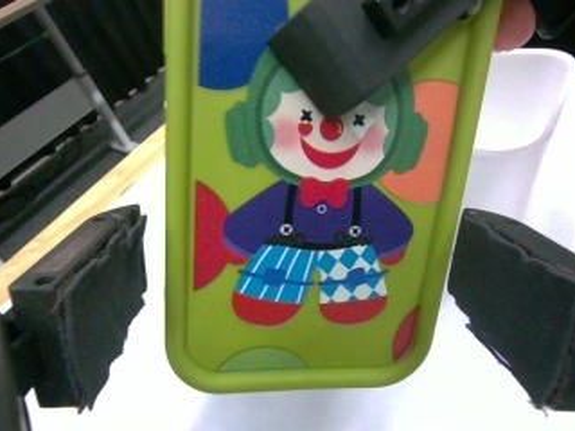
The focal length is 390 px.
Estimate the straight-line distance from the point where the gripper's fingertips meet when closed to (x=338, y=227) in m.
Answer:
0.023

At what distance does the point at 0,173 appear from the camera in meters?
1.430

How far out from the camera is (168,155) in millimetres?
82

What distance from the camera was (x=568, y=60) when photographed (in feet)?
0.711

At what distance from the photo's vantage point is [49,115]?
1.515 metres

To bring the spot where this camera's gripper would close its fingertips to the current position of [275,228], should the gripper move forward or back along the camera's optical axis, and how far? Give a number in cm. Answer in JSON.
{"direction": "back", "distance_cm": 2.3}

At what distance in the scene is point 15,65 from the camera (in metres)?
1.593

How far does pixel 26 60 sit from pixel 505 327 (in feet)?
6.786

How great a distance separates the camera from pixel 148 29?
2.202m

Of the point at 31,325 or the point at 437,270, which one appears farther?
the point at 437,270

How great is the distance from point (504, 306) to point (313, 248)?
41mm

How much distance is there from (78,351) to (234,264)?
0.039 meters

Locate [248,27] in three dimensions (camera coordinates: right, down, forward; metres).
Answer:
(-0.008, -0.037, 0.077)

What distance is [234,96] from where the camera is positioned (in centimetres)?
8.2

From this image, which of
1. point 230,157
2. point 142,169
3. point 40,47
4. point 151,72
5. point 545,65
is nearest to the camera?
point 230,157

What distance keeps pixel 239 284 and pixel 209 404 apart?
177mm

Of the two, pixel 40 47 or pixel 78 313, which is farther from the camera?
pixel 40 47

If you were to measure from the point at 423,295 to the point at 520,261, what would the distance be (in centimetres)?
3.3

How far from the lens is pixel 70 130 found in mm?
1973

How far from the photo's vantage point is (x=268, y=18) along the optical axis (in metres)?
0.077

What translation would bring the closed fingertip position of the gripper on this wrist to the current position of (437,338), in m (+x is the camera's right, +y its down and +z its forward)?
(0.084, 0.064, 0.117)

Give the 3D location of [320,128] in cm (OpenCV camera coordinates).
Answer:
(0.7, -1.9, 8.6)

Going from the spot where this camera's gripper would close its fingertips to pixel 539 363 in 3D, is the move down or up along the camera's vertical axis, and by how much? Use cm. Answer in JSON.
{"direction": "down", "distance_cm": 1.9}

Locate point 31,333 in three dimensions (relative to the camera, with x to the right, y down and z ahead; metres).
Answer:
(-0.040, 0.018, 0.058)

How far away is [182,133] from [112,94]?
236.9 cm

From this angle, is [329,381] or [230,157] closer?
[230,157]

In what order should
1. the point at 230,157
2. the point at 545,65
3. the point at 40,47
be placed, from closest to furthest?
the point at 230,157, the point at 545,65, the point at 40,47
